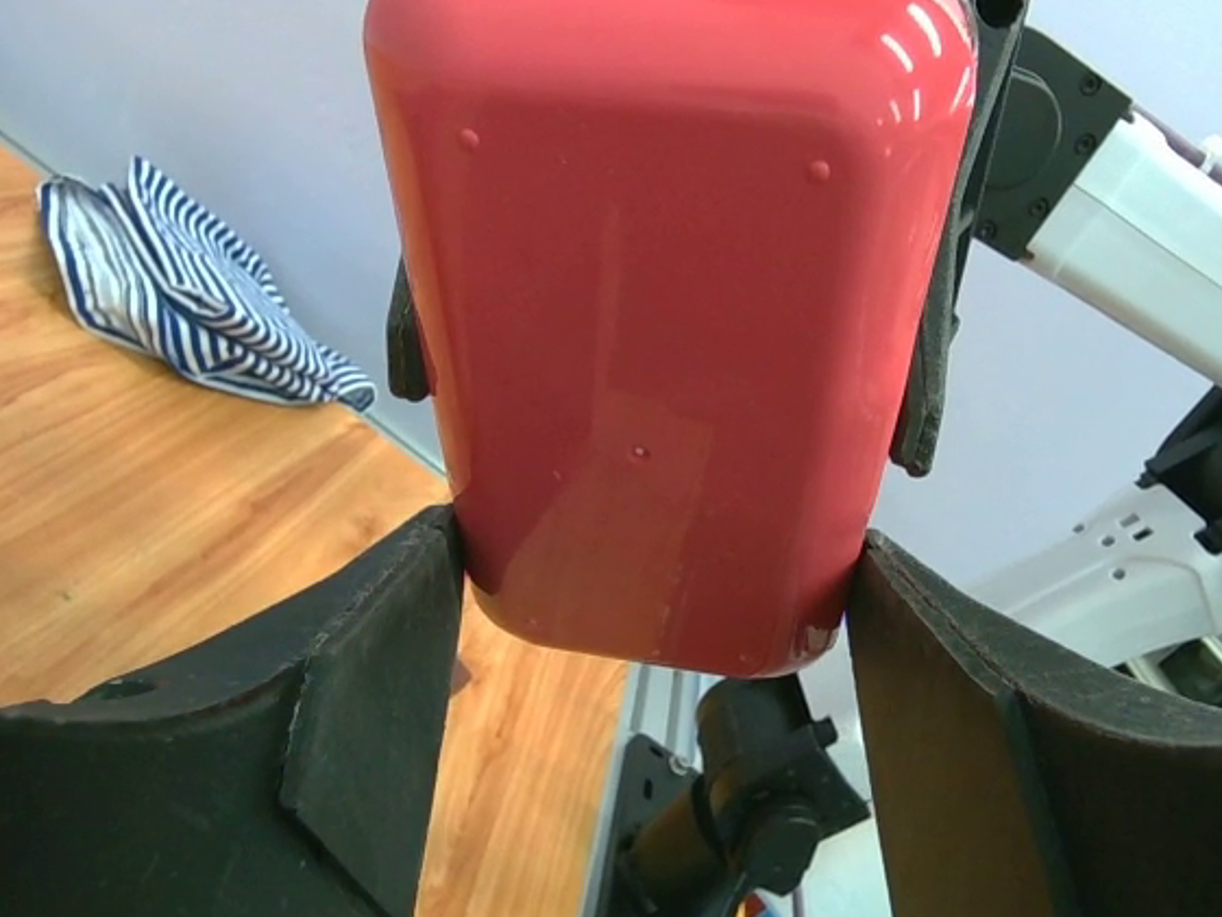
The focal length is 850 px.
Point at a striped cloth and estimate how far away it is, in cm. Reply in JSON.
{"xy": [162, 282], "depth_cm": 52.2}
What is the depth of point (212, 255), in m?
0.621
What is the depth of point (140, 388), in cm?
48.7
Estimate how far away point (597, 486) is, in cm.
11.5
